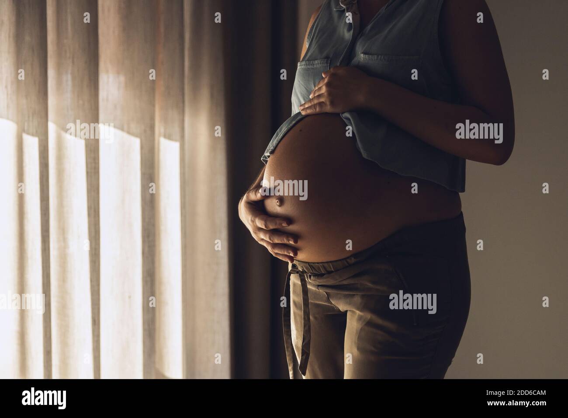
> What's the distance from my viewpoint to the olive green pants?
The olive green pants sits about 84.3 cm away.
